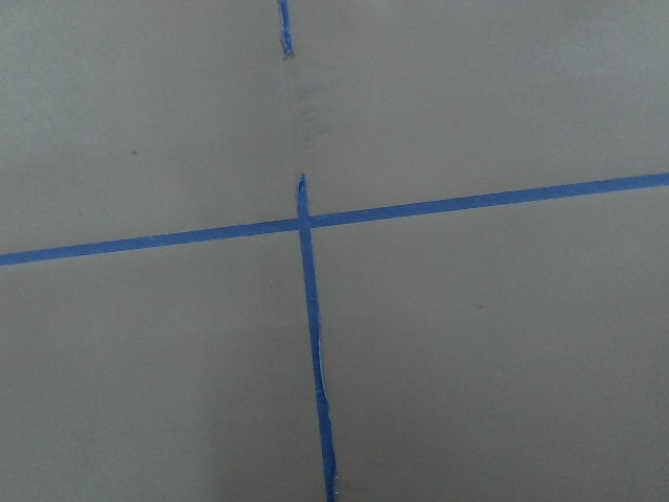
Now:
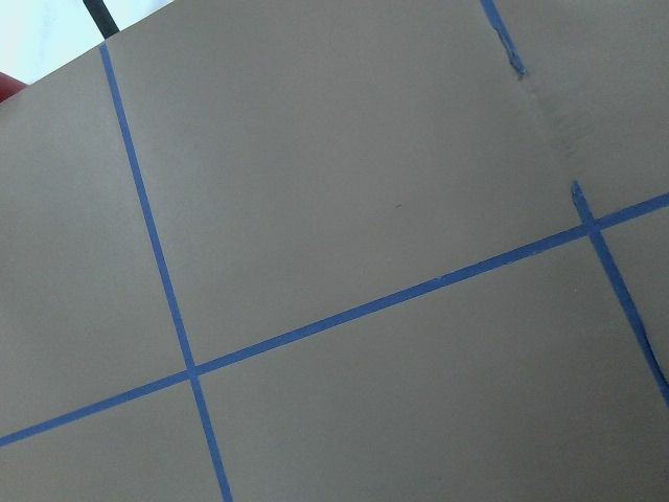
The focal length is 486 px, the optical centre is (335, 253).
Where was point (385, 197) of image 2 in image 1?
[123, 140]
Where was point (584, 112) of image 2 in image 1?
[331, 109]
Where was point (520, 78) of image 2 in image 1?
[284, 58]
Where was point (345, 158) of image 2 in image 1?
[97, 89]
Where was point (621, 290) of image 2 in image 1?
[311, 290]
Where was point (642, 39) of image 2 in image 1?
[402, 54]
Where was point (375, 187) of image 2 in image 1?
[117, 128]
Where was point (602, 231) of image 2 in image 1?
[312, 229]
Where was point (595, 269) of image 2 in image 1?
[294, 264]
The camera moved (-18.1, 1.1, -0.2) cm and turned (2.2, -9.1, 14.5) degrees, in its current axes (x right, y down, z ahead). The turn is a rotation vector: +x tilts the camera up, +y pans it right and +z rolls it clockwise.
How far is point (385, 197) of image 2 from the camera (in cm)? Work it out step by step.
In image 1: (123, 140)
Lens distortion: small
With the camera's turn undone = (123, 140) rotated by (-2.2, 9.1, -14.5) degrees = (192, 209)
Shift in x = 192 − 385 = -193 px
Pixels from centre = 192 − 335 = -143 px
Depth = (focal length × move right − pixels from centre × move ahead) ÷ shift = (486 × (-18.1) − (-143) × (-0.2)) ÷ (-193) = (-8796.6 − 28.6) ÷ (-193) = -8825.2 ÷ (-193) = 45.7 cm
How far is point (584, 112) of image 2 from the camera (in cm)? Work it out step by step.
In image 1: (331, 109)
Lens distortion: small
With the camera's turn undone = (331, 109) rotated by (-2.2, 9.1, -14.5) degrees = (374, 124)
Shift in x = 374 − 584 = -210 px
Pixels from centre = 374 − 335 = 39 px
Depth = (focal length × move right − pixels from centre × move ahead) ÷ shift = (486 × (-18.1) − 39 × (-0.2)) ÷ (-210) = (-8796.6 − (-7.8)) ÷ (-210) = -8788.8 ÷ (-210) = 41.9 cm
